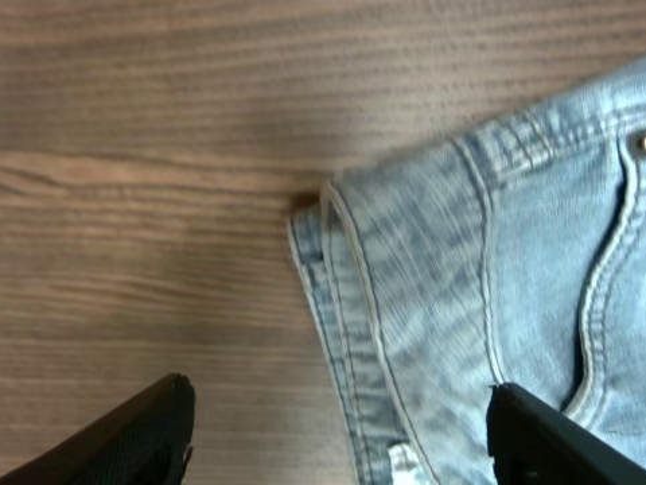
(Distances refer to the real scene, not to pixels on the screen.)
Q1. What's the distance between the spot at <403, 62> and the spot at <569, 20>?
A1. The real-world distance between the spot at <403, 62> and the spot at <569, 20> is approximately 7.1 cm.

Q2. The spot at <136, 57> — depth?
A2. The camera depth at the spot at <136, 57> is 17.6 cm.

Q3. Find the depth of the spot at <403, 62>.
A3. From the lens, the spot at <403, 62> is about 17.5 cm away.

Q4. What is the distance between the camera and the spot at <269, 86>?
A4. By my estimate, the spot at <269, 86> is 17.7 cm from the camera.

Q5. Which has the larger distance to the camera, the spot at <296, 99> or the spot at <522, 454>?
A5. Comparing the spot at <522, 454> and the spot at <296, 99>, the more distant object is the spot at <296, 99>.

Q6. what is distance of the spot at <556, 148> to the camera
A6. Along the camera's viewing axis, the spot at <556, 148> is 17.8 cm out.

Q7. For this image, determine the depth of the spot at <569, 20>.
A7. Relative to the camera, the spot at <569, 20> sits at a depth of 17.2 cm.

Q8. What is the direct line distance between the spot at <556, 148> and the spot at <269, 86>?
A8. The direct distance between the spot at <556, 148> and the spot at <269, 86> works out to 12.1 cm.

